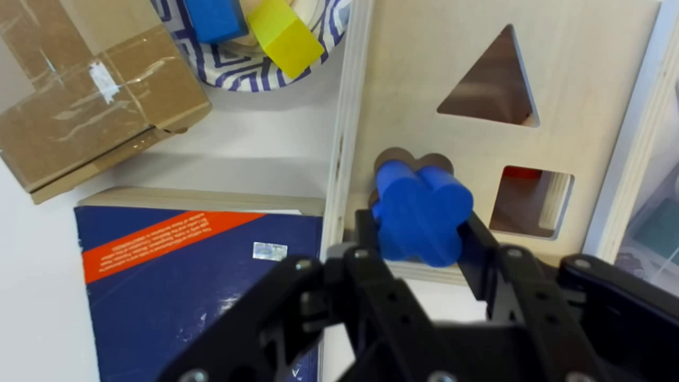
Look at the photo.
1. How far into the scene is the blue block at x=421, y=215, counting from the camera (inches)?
6.0
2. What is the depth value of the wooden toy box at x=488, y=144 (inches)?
7.3
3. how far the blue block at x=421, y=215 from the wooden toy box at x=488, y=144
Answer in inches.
2.4
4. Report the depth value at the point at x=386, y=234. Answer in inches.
6.1
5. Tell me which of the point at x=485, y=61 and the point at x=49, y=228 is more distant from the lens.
point at x=49, y=228
